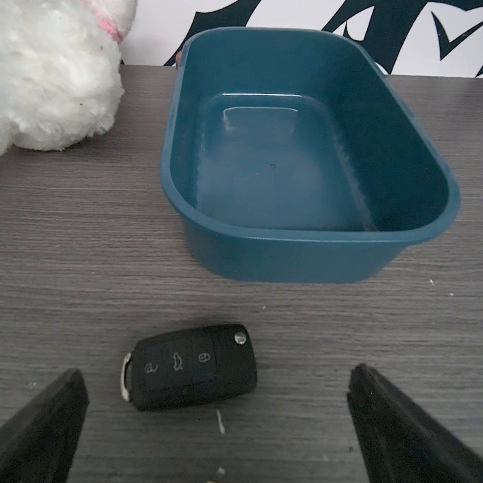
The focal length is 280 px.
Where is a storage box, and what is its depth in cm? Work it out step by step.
Position in the image: (293, 253)
Edge pixels: (162, 152), (443, 159)
Span in pixels = √((443 − 162)² + (159 − 152)²) = 281 px
Physical span ≈ 16.4 cm
Depth = focal length × physical span / span in pixels = 280 × 16.4 / 281 = 16.3 cm
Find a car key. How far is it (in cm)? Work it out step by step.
Position in the image: (190, 367)
Edge pixels: (121, 377), (254, 357)
Span in pixels = √((254 − 121)² + (377 − 357)²) = 134 px
Physical span ≈ 7.2 cm
Depth = focal length × physical span / span in pixels = 280 × 7.2 / 134 = 15.0 cm
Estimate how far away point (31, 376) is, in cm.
15.2
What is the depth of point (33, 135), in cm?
22.8
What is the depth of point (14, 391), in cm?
14.7
